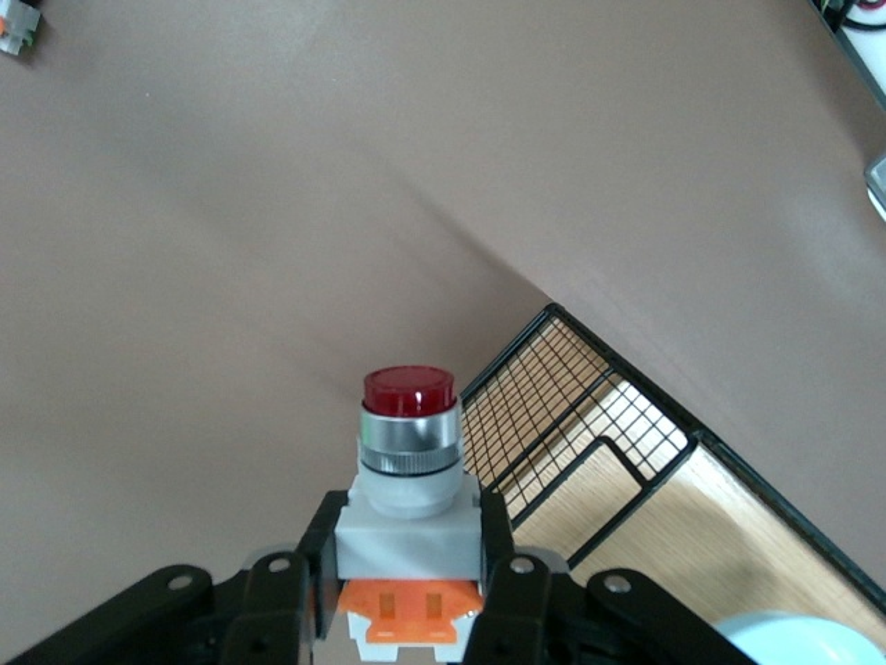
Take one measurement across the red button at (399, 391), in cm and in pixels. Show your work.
True size ~ 2.2 cm
Endpoints: (364, 391), (453, 391)
Apparent size = 453 - 364 = 89 px
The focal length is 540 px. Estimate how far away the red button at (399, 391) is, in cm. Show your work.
Distance from the camera = focal length * true size / apparent size = 540 * 2.2 / 89 = 13.3 cm
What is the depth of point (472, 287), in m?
0.45
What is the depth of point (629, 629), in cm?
9.7
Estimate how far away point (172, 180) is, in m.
0.41
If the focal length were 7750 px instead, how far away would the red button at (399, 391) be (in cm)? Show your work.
Distance from the camera = focal length * true size / apparent size = 7750 * 2.2 / 89 = 191.6 cm
